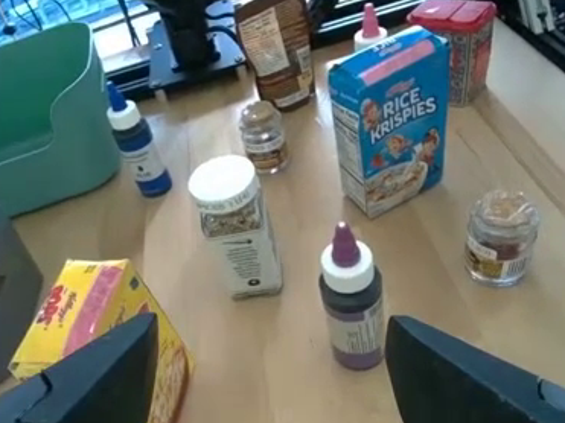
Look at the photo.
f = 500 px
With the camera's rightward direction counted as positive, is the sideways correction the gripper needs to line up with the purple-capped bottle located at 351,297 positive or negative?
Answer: positive
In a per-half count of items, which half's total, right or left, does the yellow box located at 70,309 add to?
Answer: left
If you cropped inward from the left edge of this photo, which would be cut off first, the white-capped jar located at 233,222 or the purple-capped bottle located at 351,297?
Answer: the white-capped jar
